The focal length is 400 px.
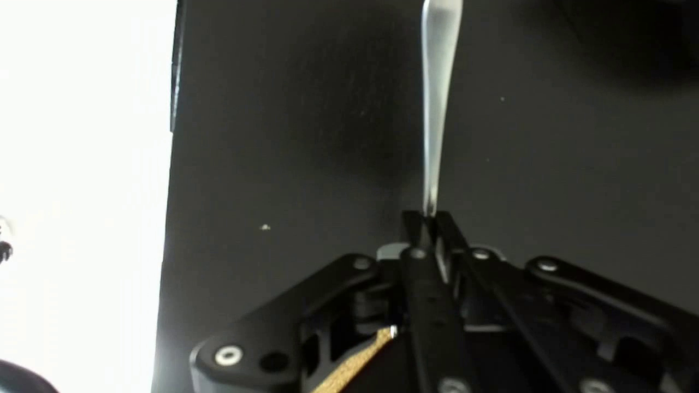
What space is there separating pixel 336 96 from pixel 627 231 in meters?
0.18

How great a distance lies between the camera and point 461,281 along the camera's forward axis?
0.14 metres

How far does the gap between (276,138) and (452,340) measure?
0.488 feet

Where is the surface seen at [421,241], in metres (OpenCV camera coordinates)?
(0.025, 0.015, 0.143)

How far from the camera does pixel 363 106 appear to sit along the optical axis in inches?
7.94

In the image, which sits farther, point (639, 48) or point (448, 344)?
point (639, 48)

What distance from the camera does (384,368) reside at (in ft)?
0.28

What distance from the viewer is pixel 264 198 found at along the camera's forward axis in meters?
0.21

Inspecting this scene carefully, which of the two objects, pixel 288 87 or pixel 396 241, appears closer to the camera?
pixel 288 87

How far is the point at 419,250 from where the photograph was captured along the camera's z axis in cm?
13.1

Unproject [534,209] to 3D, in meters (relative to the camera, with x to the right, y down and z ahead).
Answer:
(0.102, 0.006, 0.223)

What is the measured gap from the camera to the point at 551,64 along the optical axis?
19.8 cm

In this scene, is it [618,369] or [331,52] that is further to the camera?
[331,52]

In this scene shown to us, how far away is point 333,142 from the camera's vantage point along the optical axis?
0.21 m

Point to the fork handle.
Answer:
(438, 71)

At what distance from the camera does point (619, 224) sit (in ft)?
0.75

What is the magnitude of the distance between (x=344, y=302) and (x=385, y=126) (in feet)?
0.38

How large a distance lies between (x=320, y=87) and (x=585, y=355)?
6.29 inches
